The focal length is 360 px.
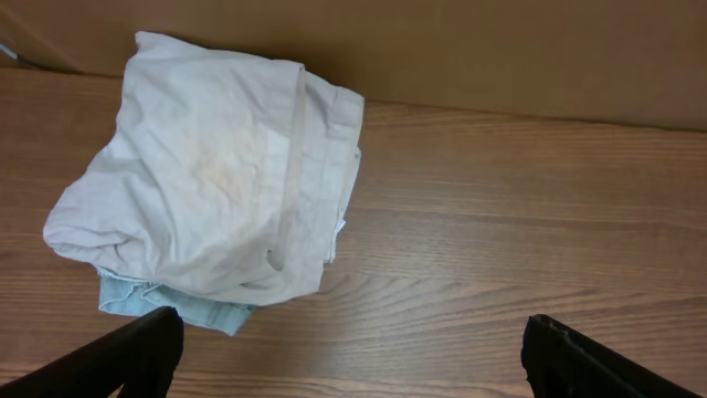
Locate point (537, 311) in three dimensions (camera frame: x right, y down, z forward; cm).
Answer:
(23.7, 14.5, 46.5)

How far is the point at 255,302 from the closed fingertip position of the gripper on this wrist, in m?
0.295

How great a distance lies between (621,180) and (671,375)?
265 mm

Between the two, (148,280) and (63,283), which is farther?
(63,283)

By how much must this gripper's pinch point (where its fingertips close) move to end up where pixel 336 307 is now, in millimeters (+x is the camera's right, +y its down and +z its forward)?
(-22, 100, 349)

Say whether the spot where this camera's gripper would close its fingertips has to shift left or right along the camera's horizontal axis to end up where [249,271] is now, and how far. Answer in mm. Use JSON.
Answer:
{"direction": "left", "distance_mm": 104}

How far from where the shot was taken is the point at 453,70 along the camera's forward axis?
0.441 meters

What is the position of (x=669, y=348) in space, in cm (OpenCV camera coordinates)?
(41.2, 19.5, 46.6)

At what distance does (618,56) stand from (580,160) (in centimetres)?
17.3

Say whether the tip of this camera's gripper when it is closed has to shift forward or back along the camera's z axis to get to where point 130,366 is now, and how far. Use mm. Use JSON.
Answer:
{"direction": "back", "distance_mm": 21}

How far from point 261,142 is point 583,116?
48.2 centimetres

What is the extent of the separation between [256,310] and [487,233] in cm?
31.8

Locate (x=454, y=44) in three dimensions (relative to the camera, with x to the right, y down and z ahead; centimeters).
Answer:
(10.9, -17.0, 39.3)

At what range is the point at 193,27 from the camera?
0.387 metres

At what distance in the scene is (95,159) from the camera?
370 millimetres

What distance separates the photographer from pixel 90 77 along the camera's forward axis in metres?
0.504

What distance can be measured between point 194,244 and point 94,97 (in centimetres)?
30.8

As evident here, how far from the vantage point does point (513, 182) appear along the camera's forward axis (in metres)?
0.515

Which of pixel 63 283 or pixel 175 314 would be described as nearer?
pixel 175 314

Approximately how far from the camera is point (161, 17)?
0.374 m

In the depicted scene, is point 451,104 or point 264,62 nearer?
point 264,62

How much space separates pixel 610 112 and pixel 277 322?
0.555 meters

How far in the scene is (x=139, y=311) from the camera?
40.3 centimetres

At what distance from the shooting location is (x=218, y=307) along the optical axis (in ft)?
1.299

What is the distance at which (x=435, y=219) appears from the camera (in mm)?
489

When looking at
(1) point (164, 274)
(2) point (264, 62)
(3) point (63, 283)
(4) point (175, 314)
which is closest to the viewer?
(4) point (175, 314)

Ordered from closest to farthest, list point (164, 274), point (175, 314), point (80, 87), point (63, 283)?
point (175, 314), point (164, 274), point (63, 283), point (80, 87)
